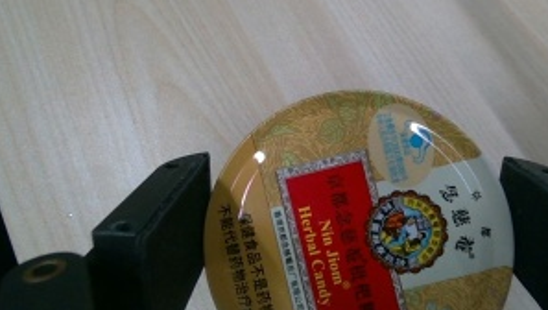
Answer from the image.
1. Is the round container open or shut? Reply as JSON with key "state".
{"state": "shut"}
2. How far is the spot at pixel <224, 264> to the round candy tin at <357, 235>? In m, please.
~0.026 m
3. the round candy tin at <357, 235> further than 0.1 m from cam
Yes or no?
no
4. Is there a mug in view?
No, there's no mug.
5. How far from the camera would you say the spot at pixel <168, 242> is? In m, please.
~0.071 m
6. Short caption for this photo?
Nin Jiom Herbal Candy tin between black gripper fingers
